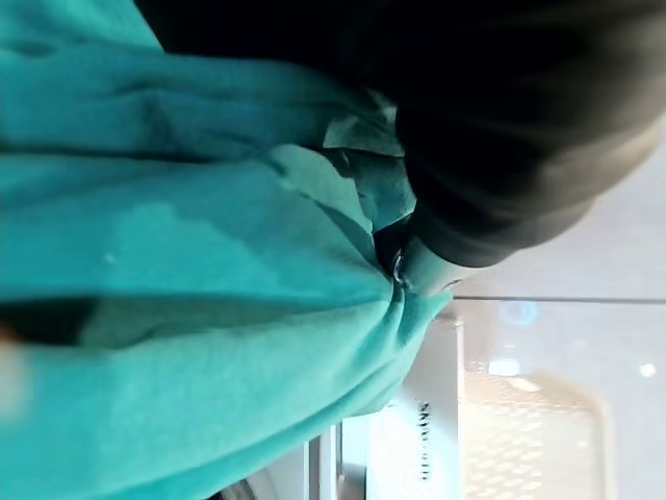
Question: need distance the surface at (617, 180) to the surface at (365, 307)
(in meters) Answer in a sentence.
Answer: The surface at (617, 180) and the surface at (365, 307) sit about 0.065 m from each other.

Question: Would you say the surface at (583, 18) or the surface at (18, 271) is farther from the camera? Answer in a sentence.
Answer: As for the surface at (583, 18) and the surface at (18, 271), the farther away is the surface at (18, 271).

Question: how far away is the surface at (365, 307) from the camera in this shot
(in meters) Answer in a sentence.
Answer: From the viewpoint of this photo, the surface at (365, 307) is 0.097 m away.

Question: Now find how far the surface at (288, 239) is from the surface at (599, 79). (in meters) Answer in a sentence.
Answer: The actual distance between the surface at (599, 79) and the surface at (288, 239) is close to 0.073 m.

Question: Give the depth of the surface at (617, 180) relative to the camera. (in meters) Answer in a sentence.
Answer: The surface at (617, 180) lies at roughly 0.066 m from the camera.

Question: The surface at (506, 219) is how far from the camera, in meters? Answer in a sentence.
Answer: The range from the camera to the surface at (506, 219) is 0.066 m.

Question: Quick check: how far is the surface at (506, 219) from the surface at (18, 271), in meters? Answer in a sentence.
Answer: A straight line from the surface at (506, 219) to the surface at (18, 271) would be 0.119 m long.

